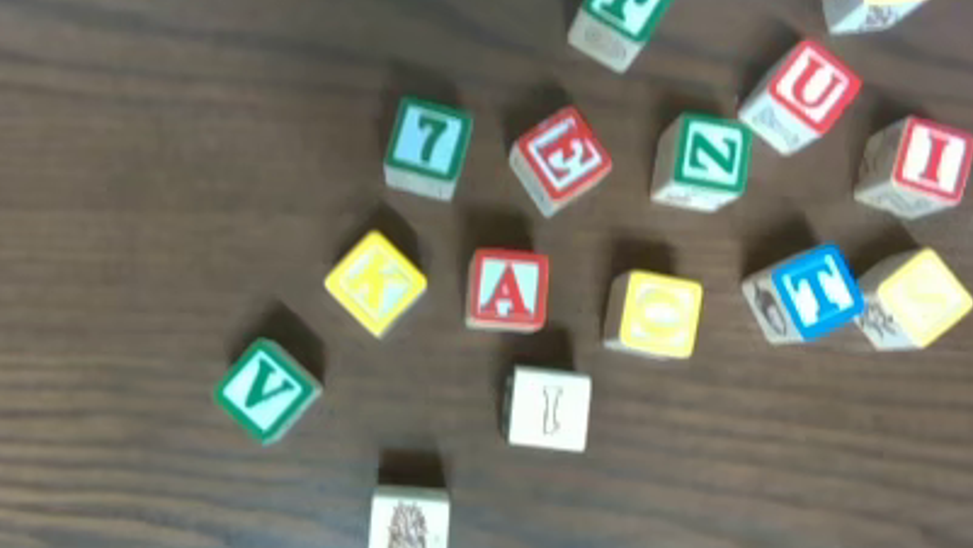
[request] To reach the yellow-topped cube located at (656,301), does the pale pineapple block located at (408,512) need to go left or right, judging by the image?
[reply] Right.
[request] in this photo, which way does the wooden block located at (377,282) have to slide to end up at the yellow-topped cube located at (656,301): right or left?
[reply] Right.
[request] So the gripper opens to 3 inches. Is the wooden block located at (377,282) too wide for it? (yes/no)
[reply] No.
